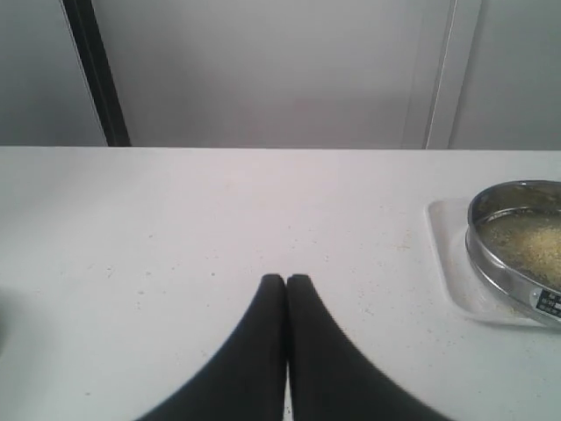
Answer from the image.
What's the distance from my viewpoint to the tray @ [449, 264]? 19.6 in
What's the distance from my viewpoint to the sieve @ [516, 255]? 19.0 in
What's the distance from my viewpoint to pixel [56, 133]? 41.8 in
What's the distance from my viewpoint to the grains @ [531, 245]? 19.2 in
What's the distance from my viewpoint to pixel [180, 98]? 42.1 in
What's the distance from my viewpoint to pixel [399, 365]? 16.0 in
